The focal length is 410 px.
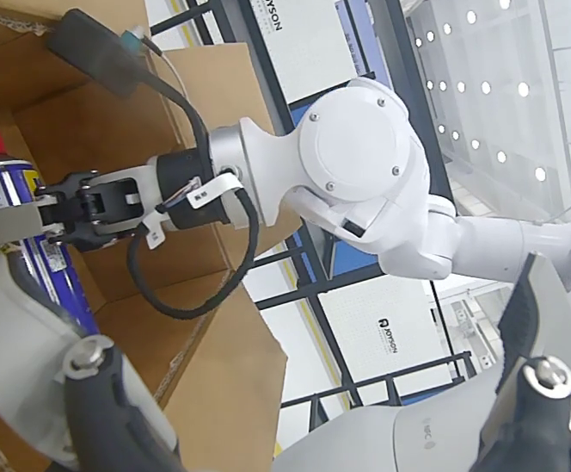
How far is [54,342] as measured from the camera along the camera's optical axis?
0.293 feet

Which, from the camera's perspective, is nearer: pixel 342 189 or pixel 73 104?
pixel 342 189

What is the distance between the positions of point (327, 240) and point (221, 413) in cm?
92.9

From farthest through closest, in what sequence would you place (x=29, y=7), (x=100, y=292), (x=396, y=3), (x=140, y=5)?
(x=396, y=3)
(x=100, y=292)
(x=140, y=5)
(x=29, y=7)

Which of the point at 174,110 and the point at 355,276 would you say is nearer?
the point at 174,110

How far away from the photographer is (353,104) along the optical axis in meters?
0.26

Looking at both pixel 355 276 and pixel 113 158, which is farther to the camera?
pixel 355 276

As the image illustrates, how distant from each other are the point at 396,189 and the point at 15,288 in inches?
8.90

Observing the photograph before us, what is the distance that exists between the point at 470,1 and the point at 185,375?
7.22 m

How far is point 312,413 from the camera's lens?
1675 mm

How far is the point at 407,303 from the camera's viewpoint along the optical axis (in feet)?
11.32

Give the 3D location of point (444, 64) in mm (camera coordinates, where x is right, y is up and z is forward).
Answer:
(2558, 2782, 6430)

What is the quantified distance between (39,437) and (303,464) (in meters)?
0.46

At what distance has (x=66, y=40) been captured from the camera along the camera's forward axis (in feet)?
0.84

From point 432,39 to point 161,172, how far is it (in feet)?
23.83

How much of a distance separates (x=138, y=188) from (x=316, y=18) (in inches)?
116.97

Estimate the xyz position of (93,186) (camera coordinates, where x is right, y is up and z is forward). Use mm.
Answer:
(-124, 32, 277)

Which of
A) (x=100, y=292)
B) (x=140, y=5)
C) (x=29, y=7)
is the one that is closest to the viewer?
(x=29, y=7)

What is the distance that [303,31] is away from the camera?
9.453 ft

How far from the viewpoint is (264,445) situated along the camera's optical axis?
0.34 metres

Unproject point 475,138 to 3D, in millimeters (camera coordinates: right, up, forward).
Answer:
(3140, 1617, 6532)

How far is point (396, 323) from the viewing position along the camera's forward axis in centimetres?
350.9

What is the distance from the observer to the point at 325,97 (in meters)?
0.26
